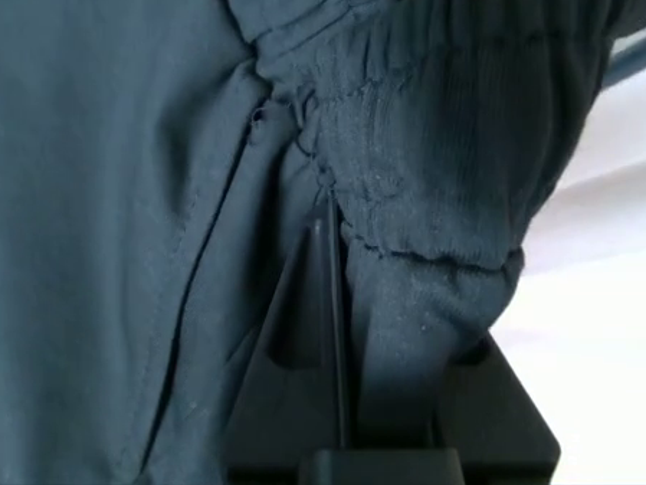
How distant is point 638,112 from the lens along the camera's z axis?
0.591 meters

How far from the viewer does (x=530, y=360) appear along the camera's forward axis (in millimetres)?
958

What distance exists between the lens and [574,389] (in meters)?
0.885

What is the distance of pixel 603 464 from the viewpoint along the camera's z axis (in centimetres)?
89.8

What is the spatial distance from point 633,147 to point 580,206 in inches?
4.89

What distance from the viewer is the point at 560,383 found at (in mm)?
913

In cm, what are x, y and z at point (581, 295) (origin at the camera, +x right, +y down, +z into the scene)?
(44.1, 9.1, 79.1)

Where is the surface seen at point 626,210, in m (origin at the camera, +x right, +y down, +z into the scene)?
(0.442, -0.046, 0.674)

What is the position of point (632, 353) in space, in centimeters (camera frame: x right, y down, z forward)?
(49.9, 17.9, 74.7)

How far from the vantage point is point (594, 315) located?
0.783m

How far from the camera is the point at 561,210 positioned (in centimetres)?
76.2

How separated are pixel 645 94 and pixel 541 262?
34.9 cm

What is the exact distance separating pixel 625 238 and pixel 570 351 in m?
0.272

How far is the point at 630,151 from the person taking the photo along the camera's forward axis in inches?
25.32

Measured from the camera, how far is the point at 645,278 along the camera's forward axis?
2.240 ft
